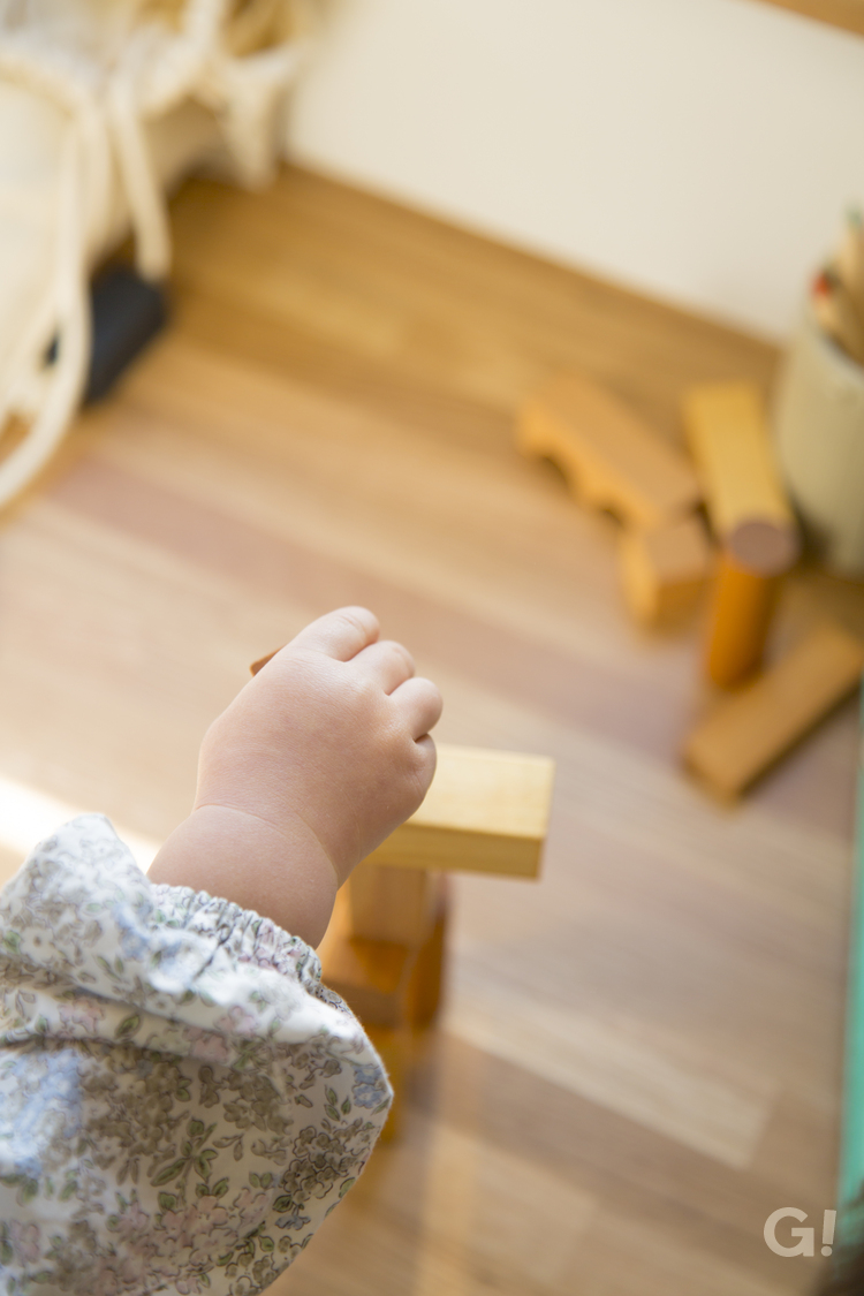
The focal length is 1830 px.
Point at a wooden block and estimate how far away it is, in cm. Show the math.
Position in the image: (476, 815)
Opposite edges: (252, 674), (548, 821)
Apparent span = sqrt((548 - 252)^2 + (821 - 674)^2) = 330 px
True span ≈ 8.0 cm
Depth = focal length * true span / apparent span = 1830 * 8.0 / 330 = 44.4 cm
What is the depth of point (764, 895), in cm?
62.7
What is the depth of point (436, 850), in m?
0.447
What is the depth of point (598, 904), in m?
0.624
